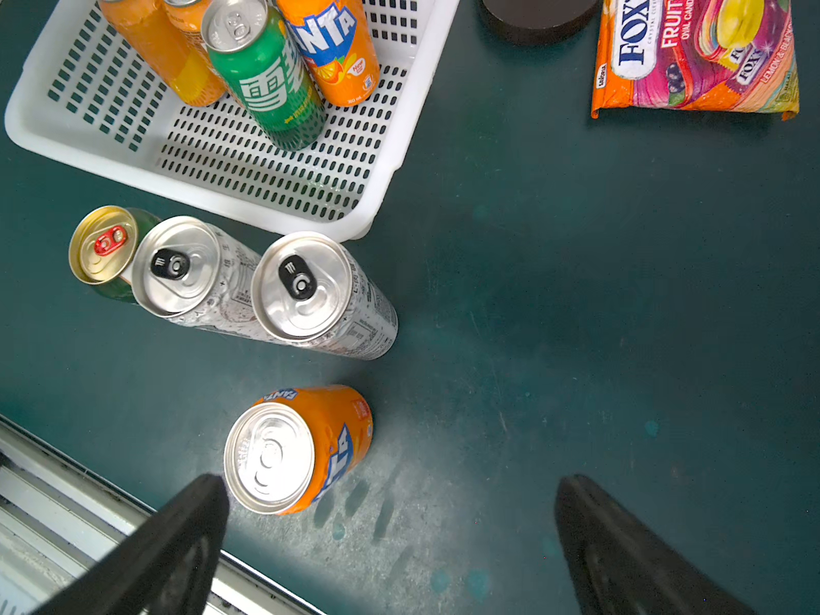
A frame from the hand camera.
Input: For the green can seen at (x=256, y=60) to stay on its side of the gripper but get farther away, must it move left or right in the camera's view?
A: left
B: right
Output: A
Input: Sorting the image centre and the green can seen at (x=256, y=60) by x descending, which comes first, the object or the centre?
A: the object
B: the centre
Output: B
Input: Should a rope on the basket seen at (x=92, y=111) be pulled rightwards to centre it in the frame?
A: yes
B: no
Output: A
